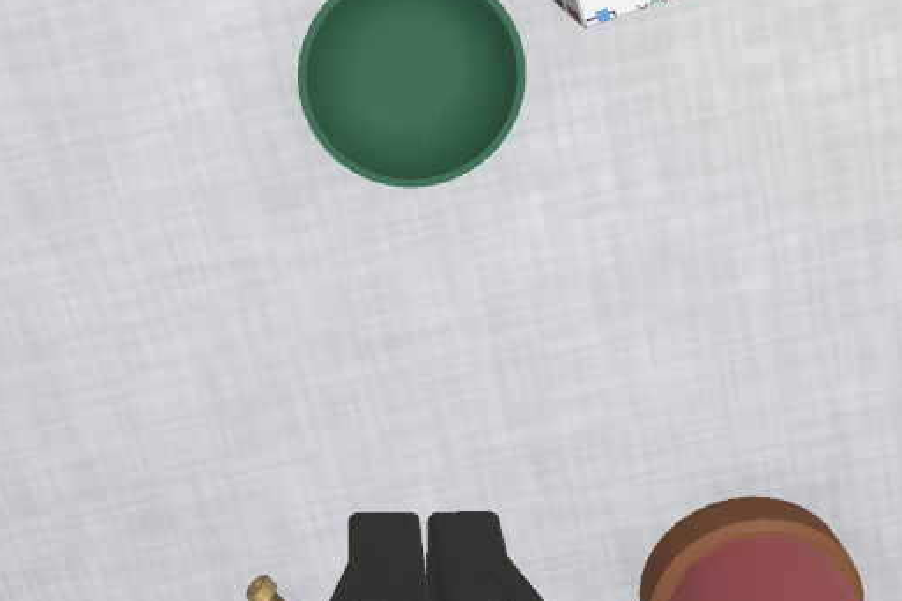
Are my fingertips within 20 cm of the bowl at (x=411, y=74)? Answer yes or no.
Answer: No.
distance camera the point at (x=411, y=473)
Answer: 48.6 cm.
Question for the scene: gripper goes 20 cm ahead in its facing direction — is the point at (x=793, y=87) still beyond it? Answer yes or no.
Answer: Yes.
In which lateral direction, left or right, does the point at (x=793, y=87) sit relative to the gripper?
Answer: Right.
